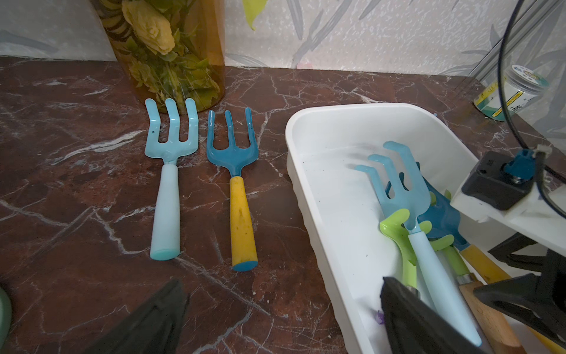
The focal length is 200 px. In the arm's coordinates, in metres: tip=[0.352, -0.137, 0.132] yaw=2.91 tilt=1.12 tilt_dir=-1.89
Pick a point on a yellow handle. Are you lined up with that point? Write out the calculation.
Yellow handle: at (244, 255)
Going straight down, the gripper lands at: (260, 311)
Offset right in the image ≈ -0.020 m
Offset up in the image ≈ 0.042 m
Image right, in the arm's axes = (cos(yaw), sin(yaw)) = (cos(2.91), sin(2.91)) = (-0.973, 0.230)
Image up, in the arm's axes = (-sin(yaw), cos(yaw)) = (-0.230, -0.973)
Move = offset right * image right + offset up * image up = -0.020 * (-0.973, 0.230) + 0.042 * (-0.230, -0.973) = (0.010, -0.045) m
Target = tip + move = (0.352, -0.137) + (0.010, -0.045) = (0.362, -0.182) m
Distance to move = sqrt(0.010^2 + (-0.045)^2) = 0.046 m
Lined up (within 0.02 m)? 0.046 >= 0.02, so no
